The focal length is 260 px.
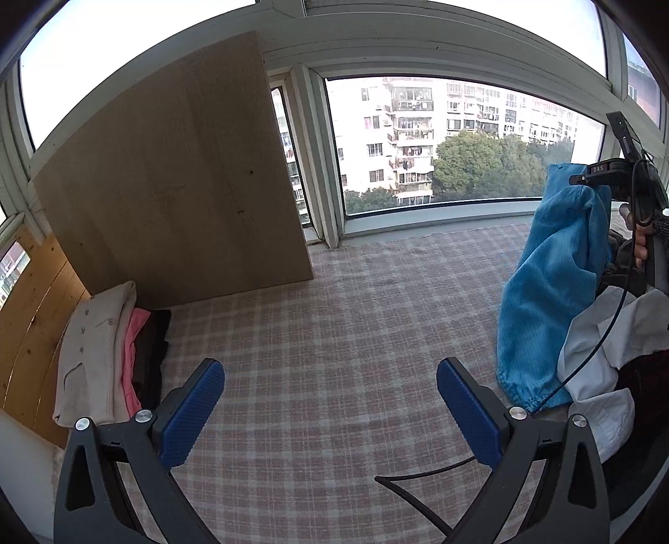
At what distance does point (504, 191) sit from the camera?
1.659 ft

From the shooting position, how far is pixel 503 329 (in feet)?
1.004

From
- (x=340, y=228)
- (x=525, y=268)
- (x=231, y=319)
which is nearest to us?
(x=525, y=268)

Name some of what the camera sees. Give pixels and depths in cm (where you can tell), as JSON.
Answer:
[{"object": "blue garment", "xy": [551, 285], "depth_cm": 28.3}, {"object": "checked cloth", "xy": [334, 334], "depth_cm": 37.0}, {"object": "wooden board", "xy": [167, 176], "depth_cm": 30.5}, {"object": "black cable", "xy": [414, 501]}]

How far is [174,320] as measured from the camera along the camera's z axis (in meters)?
0.434

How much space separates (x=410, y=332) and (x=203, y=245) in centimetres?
35.5

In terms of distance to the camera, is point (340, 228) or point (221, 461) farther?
point (340, 228)

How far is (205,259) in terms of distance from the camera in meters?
0.409

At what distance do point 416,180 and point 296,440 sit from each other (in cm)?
51.0

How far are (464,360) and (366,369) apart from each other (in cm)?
13.6

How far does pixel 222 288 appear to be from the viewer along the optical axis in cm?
45.3

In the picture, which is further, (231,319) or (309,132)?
(231,319)

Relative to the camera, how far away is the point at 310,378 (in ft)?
1.076

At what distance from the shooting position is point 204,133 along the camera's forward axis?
27.8 cm

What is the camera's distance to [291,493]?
0.731 feet

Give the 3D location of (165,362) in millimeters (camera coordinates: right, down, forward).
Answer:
(-290, 137, 370)

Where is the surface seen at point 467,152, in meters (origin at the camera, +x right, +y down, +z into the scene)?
(0.287, -0.277, 0.438)

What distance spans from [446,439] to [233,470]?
0.872 ft
